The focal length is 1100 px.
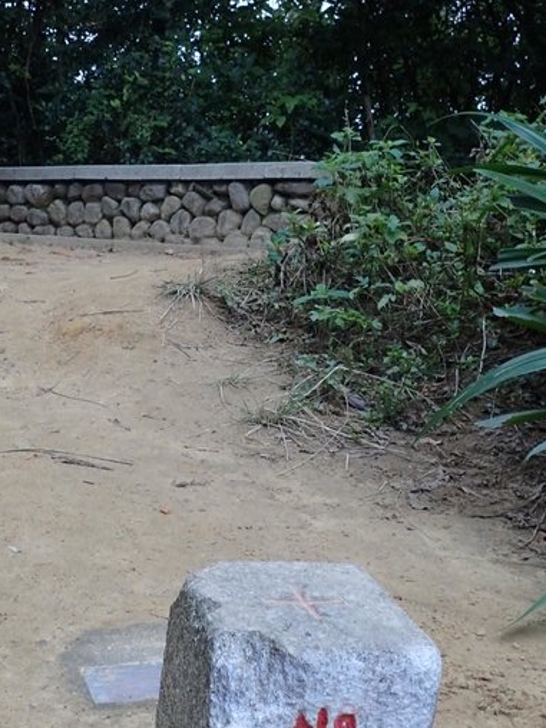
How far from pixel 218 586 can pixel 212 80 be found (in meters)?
8.07

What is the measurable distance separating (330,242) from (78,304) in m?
1.25

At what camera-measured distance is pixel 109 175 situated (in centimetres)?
893

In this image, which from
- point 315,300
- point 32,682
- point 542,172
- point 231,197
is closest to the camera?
point 32,682

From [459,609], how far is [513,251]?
5.98 feet

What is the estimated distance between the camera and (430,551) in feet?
11.0

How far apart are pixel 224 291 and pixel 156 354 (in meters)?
0.66

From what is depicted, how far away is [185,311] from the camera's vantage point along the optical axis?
198 inches

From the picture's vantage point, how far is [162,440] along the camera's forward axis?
12.8 feet

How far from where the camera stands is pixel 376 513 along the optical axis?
11.7ft

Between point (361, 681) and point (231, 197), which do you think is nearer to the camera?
point (361, 681)

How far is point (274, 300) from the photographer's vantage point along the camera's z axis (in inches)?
196

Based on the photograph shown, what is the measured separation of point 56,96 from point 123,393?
6.28m

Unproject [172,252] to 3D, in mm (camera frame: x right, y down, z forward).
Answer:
(-704, -779, 7658)

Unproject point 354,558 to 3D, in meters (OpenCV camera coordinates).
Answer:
(0.23, 0.56, 3.19)

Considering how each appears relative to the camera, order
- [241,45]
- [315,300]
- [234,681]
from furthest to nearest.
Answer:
1. [241,45]
2. [315,300]
3. [234,681]

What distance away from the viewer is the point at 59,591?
2.76 metres

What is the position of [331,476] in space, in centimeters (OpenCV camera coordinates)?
(20, 39, 381)

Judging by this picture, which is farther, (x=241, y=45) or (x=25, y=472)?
(x=241, y=45)

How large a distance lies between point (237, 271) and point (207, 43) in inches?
198

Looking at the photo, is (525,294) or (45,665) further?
(525,294)

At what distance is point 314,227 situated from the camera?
5.01m

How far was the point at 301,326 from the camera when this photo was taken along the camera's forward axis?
4.80 m
